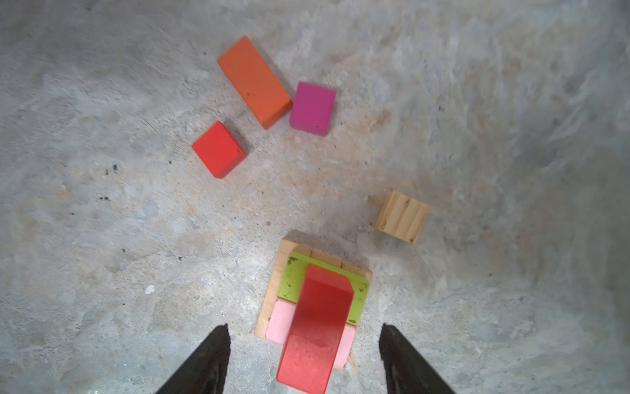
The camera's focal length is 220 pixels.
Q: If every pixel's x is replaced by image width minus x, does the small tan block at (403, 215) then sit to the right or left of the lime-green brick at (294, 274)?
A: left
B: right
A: A
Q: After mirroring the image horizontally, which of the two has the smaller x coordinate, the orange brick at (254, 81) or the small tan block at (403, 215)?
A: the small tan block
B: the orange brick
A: A
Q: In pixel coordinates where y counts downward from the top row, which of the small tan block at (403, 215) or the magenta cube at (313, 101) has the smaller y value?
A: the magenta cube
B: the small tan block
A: A
